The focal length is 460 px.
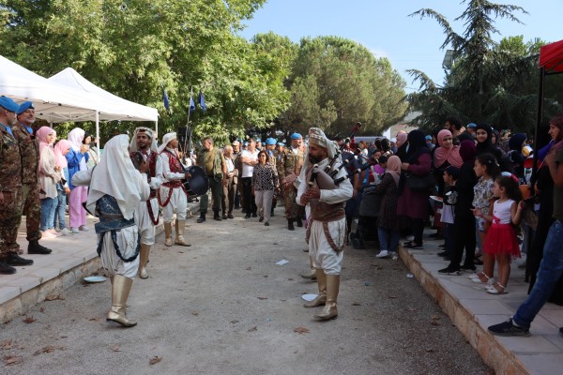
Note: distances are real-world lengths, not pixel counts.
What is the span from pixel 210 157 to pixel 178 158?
3.69 meters

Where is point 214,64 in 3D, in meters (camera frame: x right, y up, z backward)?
(-3.21, 5.90, -21.94)

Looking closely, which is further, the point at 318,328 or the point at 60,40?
the point at 60,40

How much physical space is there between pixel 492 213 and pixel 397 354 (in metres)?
2.16

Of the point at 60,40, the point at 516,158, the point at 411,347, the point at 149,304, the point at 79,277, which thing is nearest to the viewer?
the point at 411,347

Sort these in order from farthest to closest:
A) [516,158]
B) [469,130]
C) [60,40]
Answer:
[60,40], [469,130], [516,158]

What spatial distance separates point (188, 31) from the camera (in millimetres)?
20328

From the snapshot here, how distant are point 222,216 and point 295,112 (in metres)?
30.9

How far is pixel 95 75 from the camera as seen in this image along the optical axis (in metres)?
18.9

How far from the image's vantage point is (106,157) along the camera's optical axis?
178 inches

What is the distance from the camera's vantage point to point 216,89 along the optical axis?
2177cm

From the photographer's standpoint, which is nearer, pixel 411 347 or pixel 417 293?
pixel 411 347

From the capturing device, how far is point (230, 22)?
22.2 meters

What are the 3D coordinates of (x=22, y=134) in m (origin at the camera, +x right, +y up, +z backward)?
(-3.44, 0.70, -6.10)

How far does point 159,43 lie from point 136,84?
2.68 metres

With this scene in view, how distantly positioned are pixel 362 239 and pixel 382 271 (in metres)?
1.63

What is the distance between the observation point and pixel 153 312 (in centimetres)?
510

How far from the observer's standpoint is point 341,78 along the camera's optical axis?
44.6 meters

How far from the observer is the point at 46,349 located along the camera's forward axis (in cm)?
414

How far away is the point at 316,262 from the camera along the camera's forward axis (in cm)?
500

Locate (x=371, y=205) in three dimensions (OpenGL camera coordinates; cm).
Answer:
(157, -32, -802)

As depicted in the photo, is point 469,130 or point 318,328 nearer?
point 318,328

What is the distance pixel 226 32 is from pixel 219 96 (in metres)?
3.00
